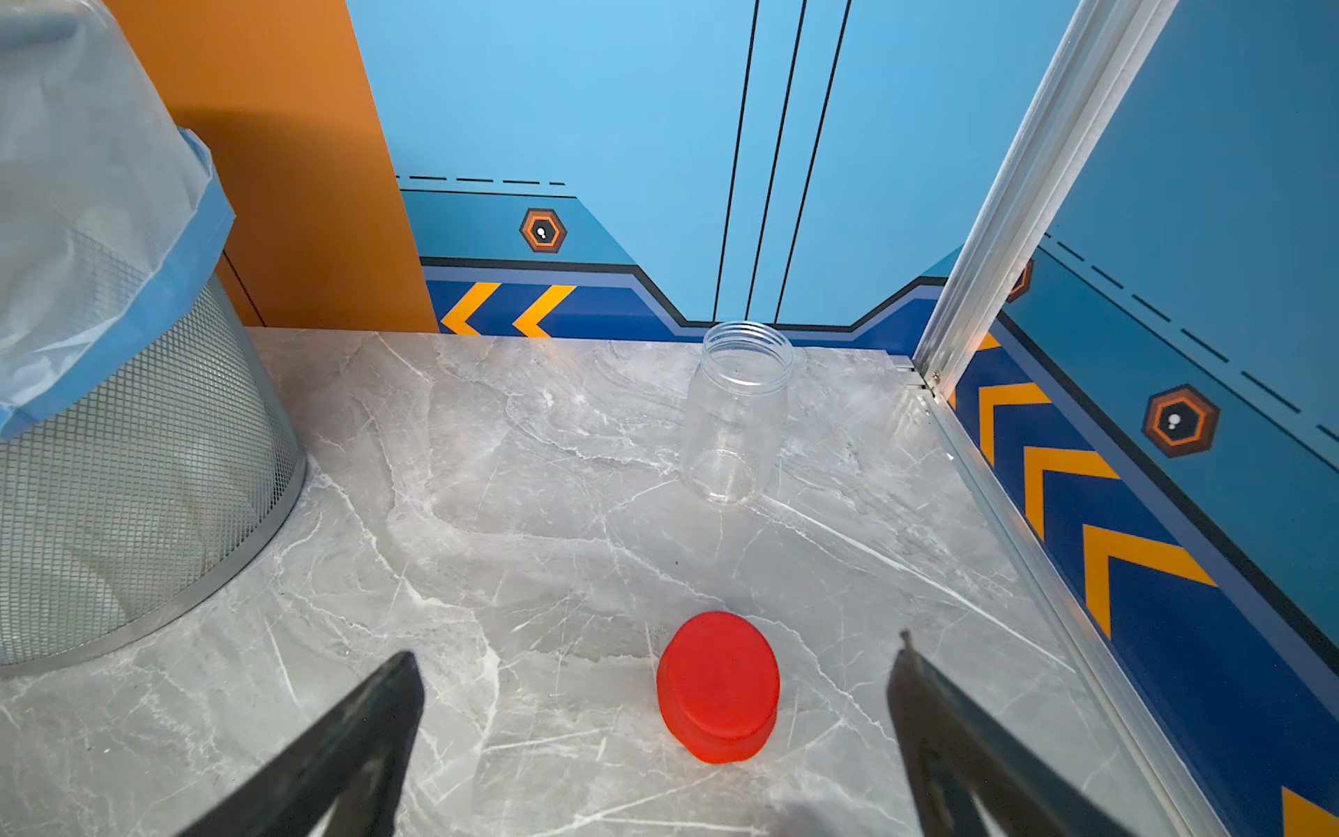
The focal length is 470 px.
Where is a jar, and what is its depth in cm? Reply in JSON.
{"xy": [736, 390], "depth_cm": 30.7}
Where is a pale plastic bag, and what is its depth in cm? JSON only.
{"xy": [104, 178], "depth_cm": 21.0}
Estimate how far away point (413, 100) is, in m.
0.409
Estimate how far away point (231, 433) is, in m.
0.303
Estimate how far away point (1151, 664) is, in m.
0.336
